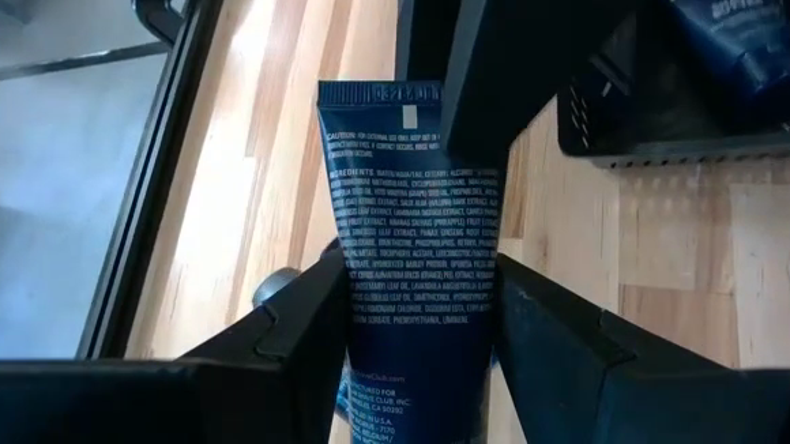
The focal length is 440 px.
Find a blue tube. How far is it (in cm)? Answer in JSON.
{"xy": [416, 199], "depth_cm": 9.1}
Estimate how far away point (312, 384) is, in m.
0.069
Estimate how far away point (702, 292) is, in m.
0.189
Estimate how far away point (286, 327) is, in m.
0.068
